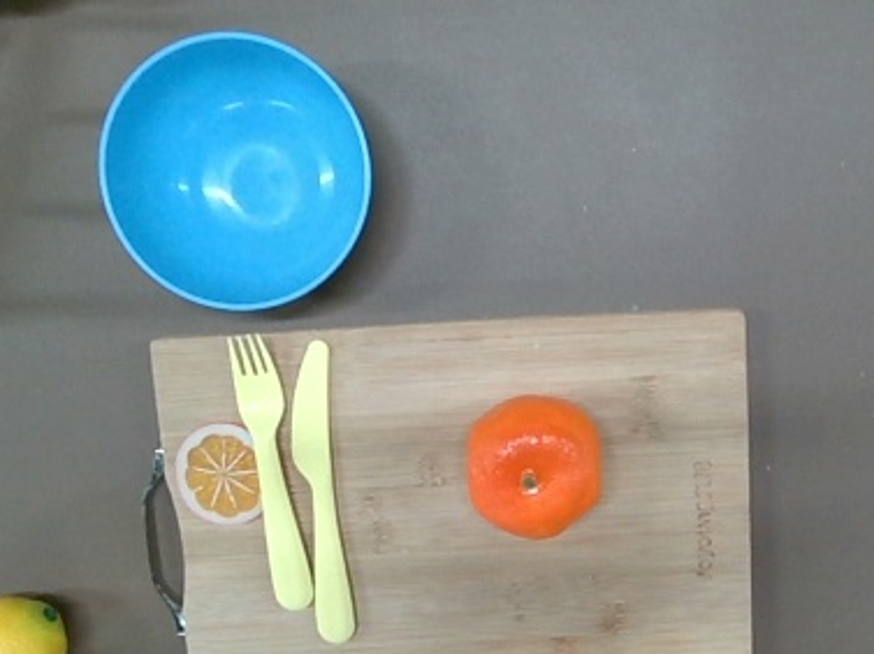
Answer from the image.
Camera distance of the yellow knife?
50.0 cm
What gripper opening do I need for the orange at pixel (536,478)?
6.7 cm
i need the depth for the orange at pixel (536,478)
45.1 cm
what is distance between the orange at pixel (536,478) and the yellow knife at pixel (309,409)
14.1 cm
